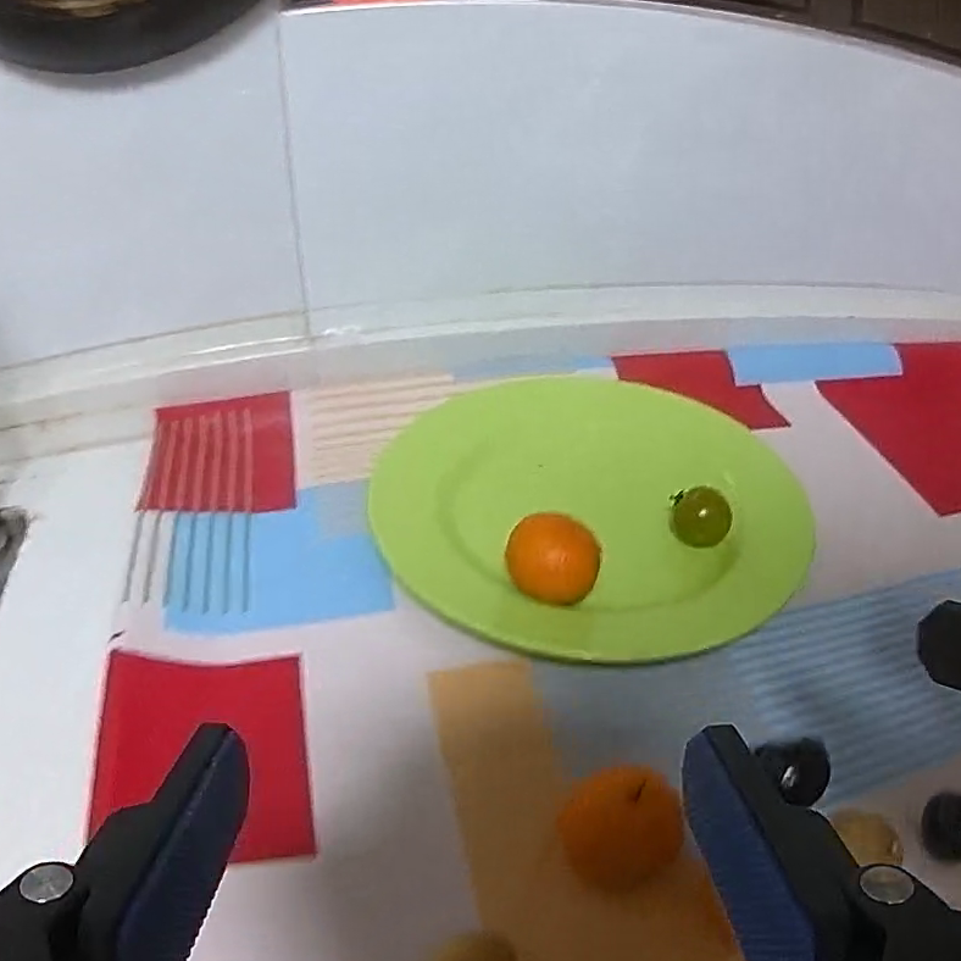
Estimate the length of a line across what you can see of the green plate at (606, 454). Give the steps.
Actual size ~ 21.4 cm
Edges: (371, 483), (811, 557)
Size in pixels = sqrt((811 - 371)**2 + (557 - 483)**2) = 446 px
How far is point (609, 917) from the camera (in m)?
0.22
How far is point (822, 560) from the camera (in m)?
0.35
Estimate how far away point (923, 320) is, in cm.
49.9
